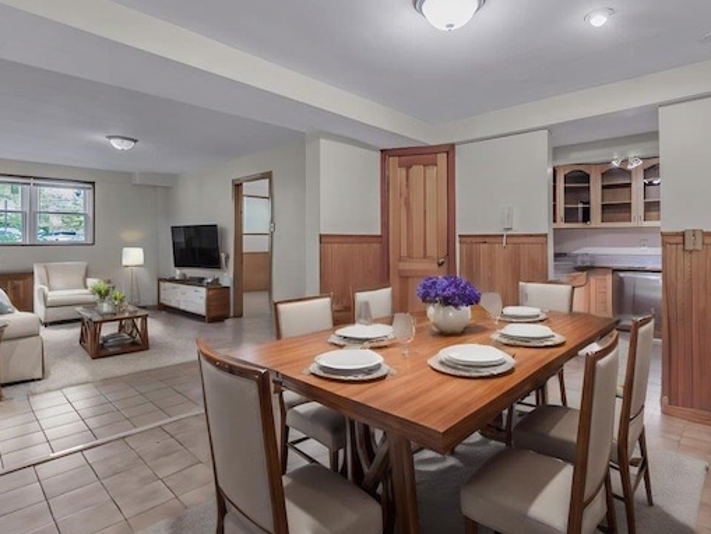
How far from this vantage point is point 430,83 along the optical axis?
3039mm

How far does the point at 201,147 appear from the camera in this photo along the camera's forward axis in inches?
224

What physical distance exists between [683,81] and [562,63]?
33.0 inches

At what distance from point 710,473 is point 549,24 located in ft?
8.27

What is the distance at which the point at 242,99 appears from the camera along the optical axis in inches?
115

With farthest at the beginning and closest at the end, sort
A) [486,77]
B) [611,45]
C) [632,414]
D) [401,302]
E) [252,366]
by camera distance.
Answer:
[401,302] > [486,77] > [611,45] > [632,414] > [252,366]

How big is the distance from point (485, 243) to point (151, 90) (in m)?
2.96

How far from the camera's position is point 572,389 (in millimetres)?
3262

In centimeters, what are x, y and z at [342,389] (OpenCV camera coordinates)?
(-3, 37, 129)

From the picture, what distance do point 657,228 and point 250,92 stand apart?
16.2 ft

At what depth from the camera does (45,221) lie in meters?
7.10

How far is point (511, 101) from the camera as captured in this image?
11.1ft

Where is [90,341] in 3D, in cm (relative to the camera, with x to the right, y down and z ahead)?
(-271, 76, 451)

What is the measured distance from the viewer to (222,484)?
125 cm

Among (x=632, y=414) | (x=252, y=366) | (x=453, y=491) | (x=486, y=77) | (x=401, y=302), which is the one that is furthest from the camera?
(x=401, y=302)

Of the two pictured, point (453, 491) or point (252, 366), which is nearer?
point (252, 366)

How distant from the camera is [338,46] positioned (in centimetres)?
250

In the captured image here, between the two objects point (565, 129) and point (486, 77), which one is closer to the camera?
point (486, 77)

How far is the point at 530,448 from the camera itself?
1694 millimetres

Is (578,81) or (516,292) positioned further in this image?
(516,292)

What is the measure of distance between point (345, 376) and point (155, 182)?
299 inches

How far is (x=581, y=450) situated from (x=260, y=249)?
7.93 meters

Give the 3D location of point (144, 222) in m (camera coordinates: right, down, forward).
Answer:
(-3.85, -0.82, 7.96)
